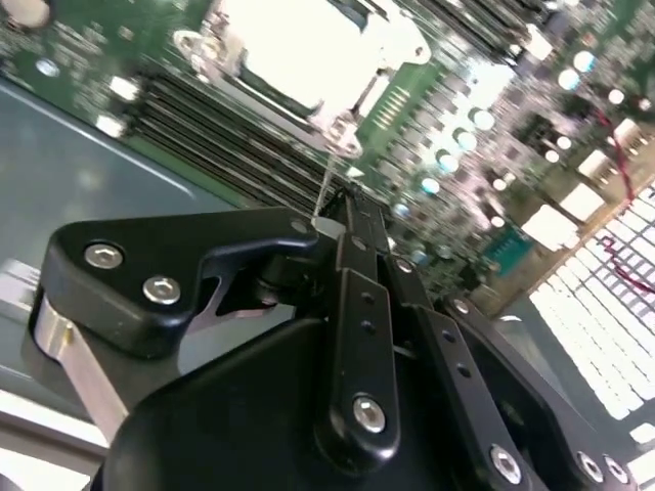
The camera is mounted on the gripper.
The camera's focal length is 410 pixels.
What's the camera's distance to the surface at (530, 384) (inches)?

3.9

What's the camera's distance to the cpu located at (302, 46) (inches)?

7.2

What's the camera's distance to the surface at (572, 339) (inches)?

7.2

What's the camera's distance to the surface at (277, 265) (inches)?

4.3

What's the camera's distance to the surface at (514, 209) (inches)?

8.7

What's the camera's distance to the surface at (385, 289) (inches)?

4.1

